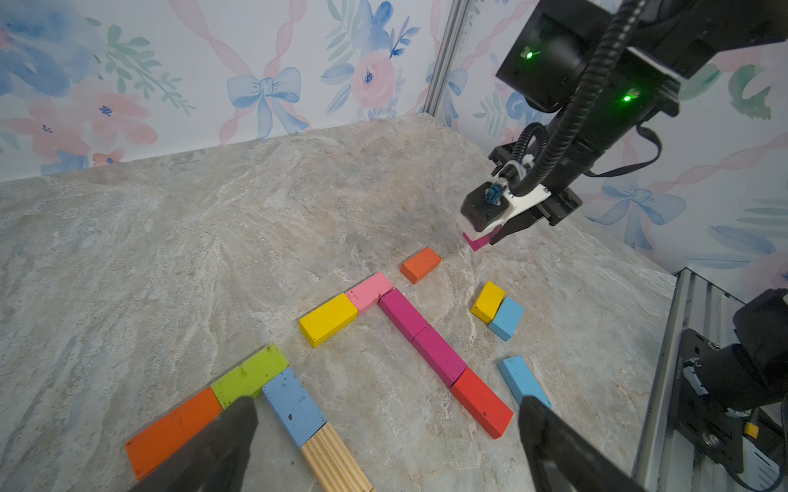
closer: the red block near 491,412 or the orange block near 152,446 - The orange block.
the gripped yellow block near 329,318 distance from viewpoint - 309 millimeters.
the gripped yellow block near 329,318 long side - 62 millimeters.
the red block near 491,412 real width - 32 millimeters.
